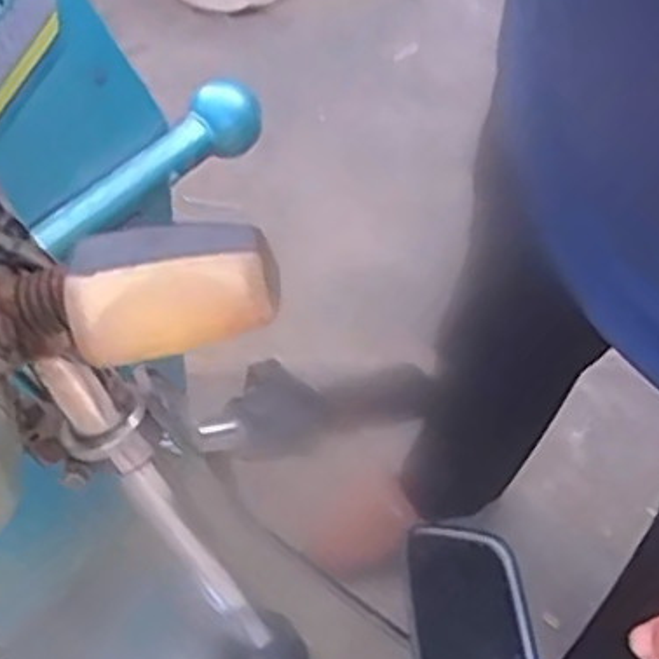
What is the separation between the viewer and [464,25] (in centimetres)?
168.2

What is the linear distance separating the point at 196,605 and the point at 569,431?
62.3 cm

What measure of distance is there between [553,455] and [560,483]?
38 millimetres

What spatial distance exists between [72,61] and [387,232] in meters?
0.887

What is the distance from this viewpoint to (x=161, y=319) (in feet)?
1.405

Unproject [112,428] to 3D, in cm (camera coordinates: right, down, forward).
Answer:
(-11.6, 5.4, 53.3)

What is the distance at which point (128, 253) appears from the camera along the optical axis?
1.402ft

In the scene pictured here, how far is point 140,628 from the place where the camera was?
738mm

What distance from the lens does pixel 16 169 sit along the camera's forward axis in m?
0.690

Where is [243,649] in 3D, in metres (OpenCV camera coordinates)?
(-0.065, 0.242, 0.729)

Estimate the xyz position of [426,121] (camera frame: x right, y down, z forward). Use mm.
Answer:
(155, -327, 1617)

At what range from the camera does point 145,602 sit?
75.0cm

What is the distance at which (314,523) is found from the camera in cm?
115.6

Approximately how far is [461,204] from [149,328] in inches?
46.52

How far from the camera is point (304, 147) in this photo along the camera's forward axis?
1.581m

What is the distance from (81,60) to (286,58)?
1036mm

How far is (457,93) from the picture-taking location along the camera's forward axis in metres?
1.628
